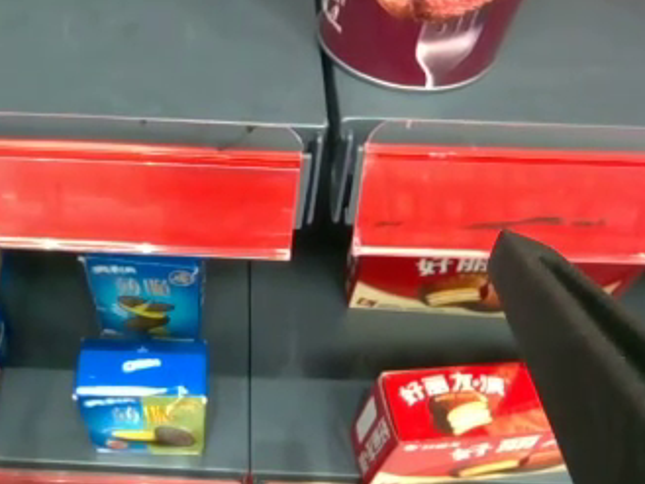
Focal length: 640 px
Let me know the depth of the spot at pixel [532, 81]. 23.6 cm
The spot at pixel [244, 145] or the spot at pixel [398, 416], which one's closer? the spot at pixel [244, 145]
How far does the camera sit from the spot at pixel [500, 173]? 22.2 cm
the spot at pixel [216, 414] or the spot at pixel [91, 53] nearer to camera the spot at pixel [91, 53]
